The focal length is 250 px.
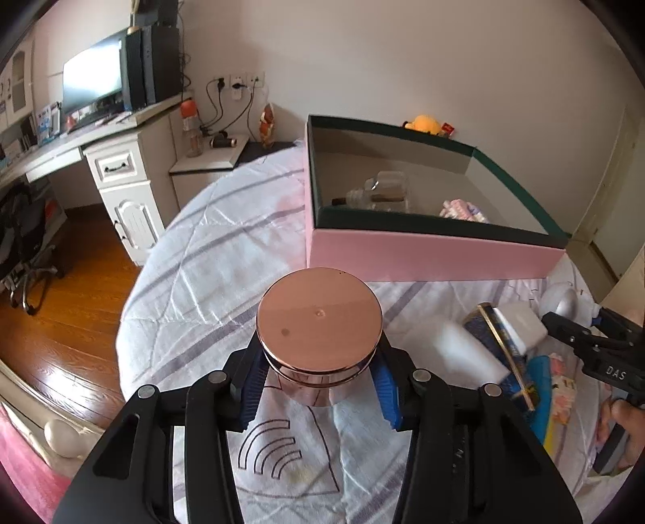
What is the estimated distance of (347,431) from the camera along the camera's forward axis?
10.4 centimetres

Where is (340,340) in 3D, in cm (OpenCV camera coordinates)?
(0.9, 2.7, 8.5)

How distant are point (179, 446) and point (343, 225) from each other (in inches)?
6.05

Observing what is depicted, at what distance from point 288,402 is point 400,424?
0.219ft

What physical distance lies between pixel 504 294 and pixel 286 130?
4.102 ft

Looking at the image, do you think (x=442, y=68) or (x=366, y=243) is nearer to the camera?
(x=366, y=243)

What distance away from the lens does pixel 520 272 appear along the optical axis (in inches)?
7.36

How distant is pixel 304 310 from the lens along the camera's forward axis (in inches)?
3.67

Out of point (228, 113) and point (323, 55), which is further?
point (228, 113)

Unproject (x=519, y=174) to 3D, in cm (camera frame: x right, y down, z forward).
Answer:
(154.2, -68.5, 131.8)

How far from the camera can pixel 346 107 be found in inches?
42.06

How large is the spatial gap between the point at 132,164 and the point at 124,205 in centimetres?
21.0

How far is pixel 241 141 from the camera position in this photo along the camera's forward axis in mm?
1062

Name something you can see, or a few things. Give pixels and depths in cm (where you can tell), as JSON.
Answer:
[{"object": "monitor", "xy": [93, 85]}, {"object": "blue-and-gold box", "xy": [504, 347], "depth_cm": 10.8}, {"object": "rose-gold round tin", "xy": [319, 327], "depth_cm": 8.9}, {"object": "glass bottle", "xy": [379, 194]}]

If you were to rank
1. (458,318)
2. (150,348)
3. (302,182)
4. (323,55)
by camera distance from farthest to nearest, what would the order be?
(323,55)
(302,182)
(458,318)
(150,348)

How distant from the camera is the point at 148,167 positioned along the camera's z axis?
709 mm

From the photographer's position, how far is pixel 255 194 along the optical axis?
23.9 centimetres

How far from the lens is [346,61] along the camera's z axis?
88.4 centimetres
